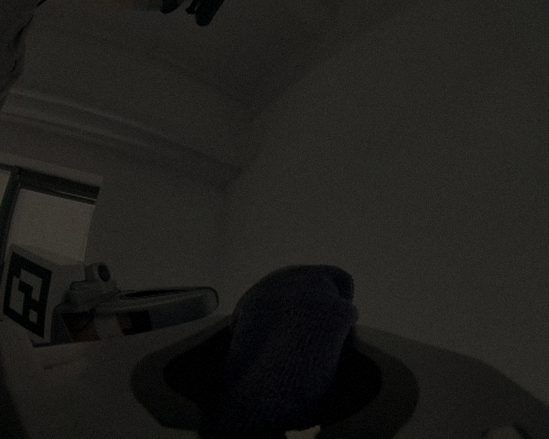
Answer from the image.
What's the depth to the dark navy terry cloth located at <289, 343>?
It's about 6 cm away.

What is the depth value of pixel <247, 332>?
About 7 cm.

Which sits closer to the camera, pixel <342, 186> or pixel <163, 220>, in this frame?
That would be pixel <342, 186>.

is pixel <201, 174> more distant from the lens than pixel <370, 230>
yes

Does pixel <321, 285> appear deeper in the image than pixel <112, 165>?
no

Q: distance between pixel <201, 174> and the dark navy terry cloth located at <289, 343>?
Around 168 cm.

